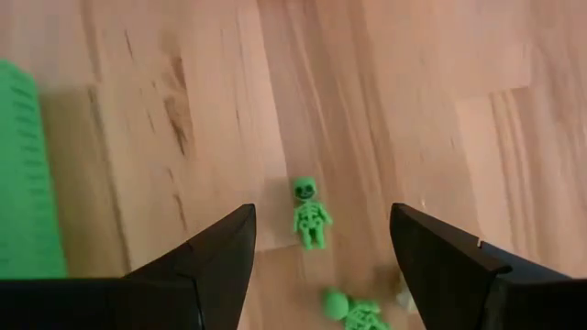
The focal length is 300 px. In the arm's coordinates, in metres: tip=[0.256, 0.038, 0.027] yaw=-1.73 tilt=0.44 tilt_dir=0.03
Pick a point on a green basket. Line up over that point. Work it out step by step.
Green basket: pixel (22, 174)
Going straight down, the gripper lands at: (327, 208)
Gap right in the picture ~ -0.141 m
Gap up in the picture ~ 0.016 m
Picture right, in the arm's axes = (cos(yaw), sin(yaw)) = (cos(-1.73), sin(-1.73)) = (-0.159, -0.987)
Picture up, in the arm's axes = (-sin(yaw), cos(yaw)) = (0.987, -0.159)
Move = gap right * picture right + gap up * picture up = -0.141 * (-0.159, -0.987) + 0.016 * (0.987, -0.159) = (0.038, 0.137) m
New position = tip + move = (0.256, 0.038) + (0.038, 0.137) = (0.294, 0.175) m
Distance to move = sqrt(0.038**2 + 0.137**2) = 0.142 m
Already lined up (within 0.02 m)? 0.142 >= 0.02, so no
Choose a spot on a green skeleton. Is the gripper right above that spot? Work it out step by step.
Green skeleton: pixel (311, 213)
Going straight down, the gripper lands at: (327, 208)
Gap right in the picture ~ -0.008 m
Gap up in the picture ~ -0.001 m
Picture right, in the arm's axes = (cos(yaw), sin(yaw)) = (cos(-1.73), sin(-1.73)) = (-0.159, -0.987)
Picture up, in the arm's axes = (-sin(yaw), cos(yaw)) = (0.987, -0.159)
Move = gap right * picture right + gap up * picture up = -0.008 * (-0.159, -0.987) + (-0.001) * (0.987, -0.159) = (0.000, 0.008) m
New position = tip + move = (0.256, 0.038) + (0.000, 0.008) = (0.256, 0.046) m
Distance to move = sqrt(0.000**2 + 0.008**2) = 0.008 m
Lined up (within 0.02 m)? 0.008 < 0.02, so yes
